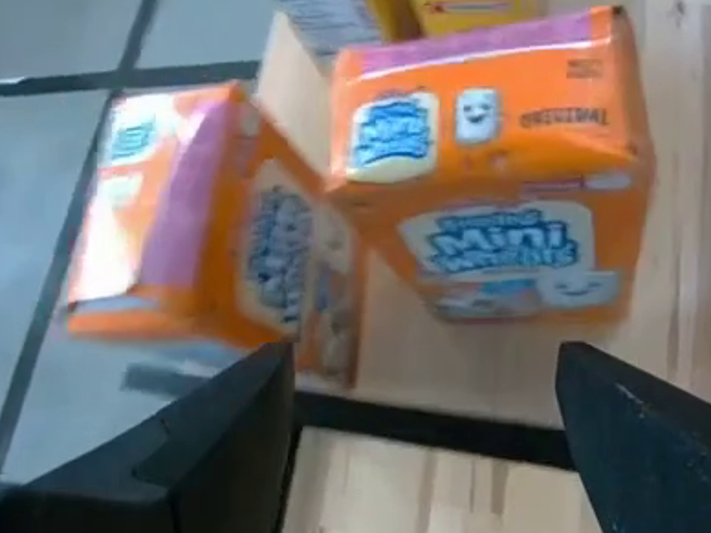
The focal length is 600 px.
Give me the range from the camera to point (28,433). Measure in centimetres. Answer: ~162.3 cm
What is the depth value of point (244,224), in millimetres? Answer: ~170 mm
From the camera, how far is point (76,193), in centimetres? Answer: ~187.2 cm
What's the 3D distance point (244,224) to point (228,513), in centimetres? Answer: ~10.7 cm
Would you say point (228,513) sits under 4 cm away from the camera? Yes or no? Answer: no
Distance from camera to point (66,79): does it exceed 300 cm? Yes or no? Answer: no
